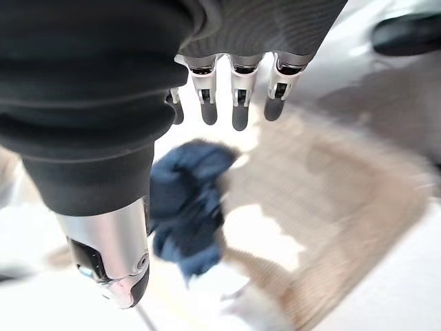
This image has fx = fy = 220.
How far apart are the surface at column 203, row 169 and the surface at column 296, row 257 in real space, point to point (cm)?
18.8
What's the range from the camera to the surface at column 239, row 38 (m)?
0.087
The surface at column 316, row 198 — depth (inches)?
12.0
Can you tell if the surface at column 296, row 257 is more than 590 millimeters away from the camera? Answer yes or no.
no
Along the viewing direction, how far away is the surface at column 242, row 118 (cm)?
17.7
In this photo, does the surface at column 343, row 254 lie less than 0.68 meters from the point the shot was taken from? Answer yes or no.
yes
